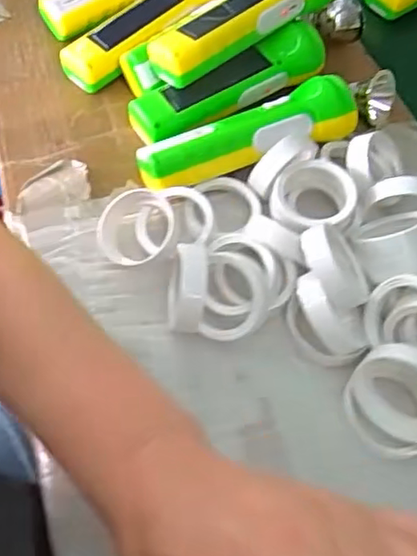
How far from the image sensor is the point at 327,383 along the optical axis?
1.264ft

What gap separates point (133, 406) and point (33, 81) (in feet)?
1.08

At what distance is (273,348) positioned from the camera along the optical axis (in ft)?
1.29

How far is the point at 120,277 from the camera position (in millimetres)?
405

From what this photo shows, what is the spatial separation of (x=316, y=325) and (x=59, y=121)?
25.5 centimetres

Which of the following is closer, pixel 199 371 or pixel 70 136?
pixel 199 371

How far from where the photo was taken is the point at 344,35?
0.50 meters

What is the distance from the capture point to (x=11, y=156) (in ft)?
1.49

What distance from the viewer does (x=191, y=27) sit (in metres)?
0.45

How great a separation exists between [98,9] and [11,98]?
0.354 ft

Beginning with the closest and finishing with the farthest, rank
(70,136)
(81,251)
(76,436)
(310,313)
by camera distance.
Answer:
1. (76,436)
2. (310,313)
3. (81,251)
4. (70,136)

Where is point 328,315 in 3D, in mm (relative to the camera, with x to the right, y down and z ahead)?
(69, 21, 372)

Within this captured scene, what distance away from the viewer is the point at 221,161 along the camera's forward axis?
0.43m

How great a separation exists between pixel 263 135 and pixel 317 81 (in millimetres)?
60

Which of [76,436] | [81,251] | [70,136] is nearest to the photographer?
[76,436]

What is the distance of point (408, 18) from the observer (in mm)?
570

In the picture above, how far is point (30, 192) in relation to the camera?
0.44m

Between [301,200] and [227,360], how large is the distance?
0.433ft

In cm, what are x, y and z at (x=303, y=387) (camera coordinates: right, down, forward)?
(5.5, 6.3, 38.7)

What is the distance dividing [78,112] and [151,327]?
19.9 centimetres

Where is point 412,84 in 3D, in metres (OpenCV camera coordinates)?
(0.196, -0.186, 0.592)

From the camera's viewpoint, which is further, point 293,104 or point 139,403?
point 293,104
